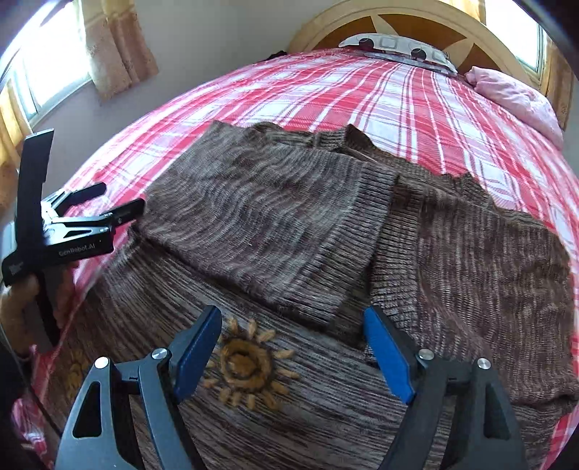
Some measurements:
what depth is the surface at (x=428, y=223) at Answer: ~14.5 centimeters
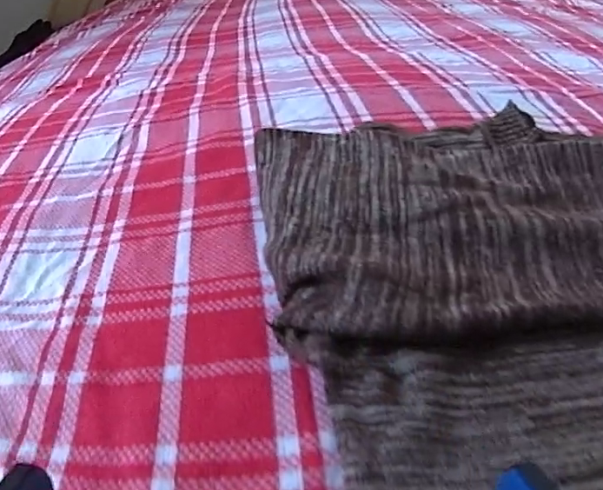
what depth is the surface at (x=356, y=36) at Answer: ~61.7 centimeters
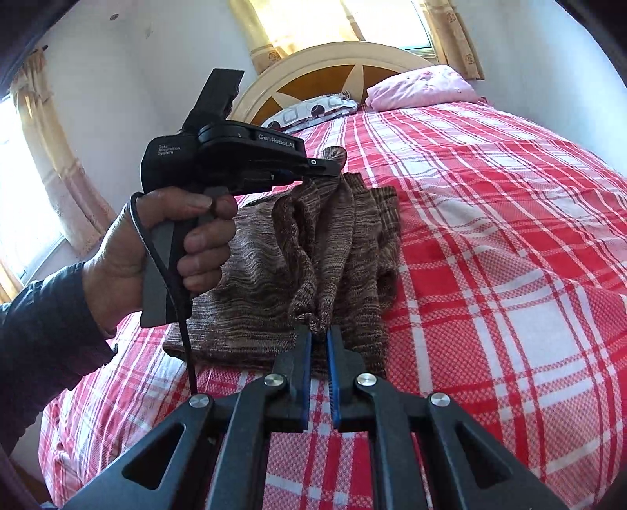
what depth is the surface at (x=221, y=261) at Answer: ~16.2 centimeters
